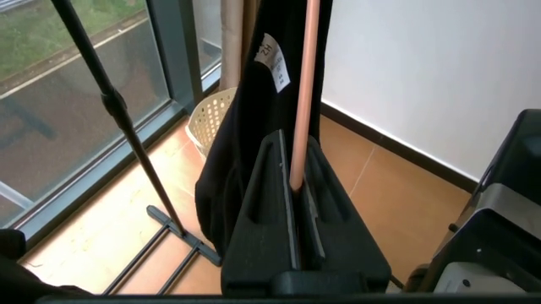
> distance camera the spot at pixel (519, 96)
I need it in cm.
102.6 cm
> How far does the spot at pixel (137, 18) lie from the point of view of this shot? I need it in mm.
1095 mm
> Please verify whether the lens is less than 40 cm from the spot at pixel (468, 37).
no
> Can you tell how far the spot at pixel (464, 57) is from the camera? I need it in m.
1.044 m
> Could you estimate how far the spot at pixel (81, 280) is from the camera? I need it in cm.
105.2 cm
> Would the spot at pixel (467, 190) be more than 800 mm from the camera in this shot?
yes
